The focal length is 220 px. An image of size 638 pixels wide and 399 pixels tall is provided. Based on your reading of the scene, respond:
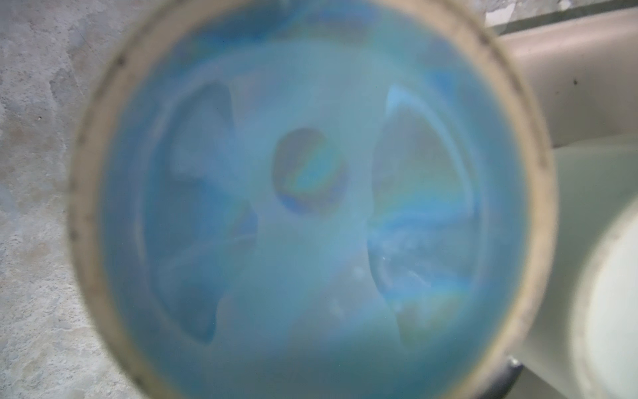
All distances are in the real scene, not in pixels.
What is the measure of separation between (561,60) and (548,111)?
1.09 inches

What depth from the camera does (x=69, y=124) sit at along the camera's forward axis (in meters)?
0.15

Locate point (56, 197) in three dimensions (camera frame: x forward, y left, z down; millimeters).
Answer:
(151, 174, -6)

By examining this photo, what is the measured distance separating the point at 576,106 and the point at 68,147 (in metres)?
0.33

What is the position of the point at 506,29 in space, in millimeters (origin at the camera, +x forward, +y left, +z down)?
(137, -118, -101)

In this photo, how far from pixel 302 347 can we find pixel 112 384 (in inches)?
8.51

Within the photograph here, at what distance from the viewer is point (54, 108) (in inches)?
5.69

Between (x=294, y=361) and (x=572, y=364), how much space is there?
0.06 metres

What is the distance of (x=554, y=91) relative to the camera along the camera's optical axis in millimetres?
138

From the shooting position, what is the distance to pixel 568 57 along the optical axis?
13.6 centimetres

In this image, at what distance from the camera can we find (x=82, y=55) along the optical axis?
14.1cm

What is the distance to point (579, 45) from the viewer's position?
0.13 m

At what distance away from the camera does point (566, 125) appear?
141 mm

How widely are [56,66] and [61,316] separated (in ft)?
0.52

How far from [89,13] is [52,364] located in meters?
0.23

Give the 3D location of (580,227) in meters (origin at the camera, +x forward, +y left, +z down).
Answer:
(0.051, -0.061, 0.005)

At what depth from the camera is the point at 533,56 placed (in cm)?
13.6

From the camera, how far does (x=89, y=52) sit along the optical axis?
14.1 centimetres
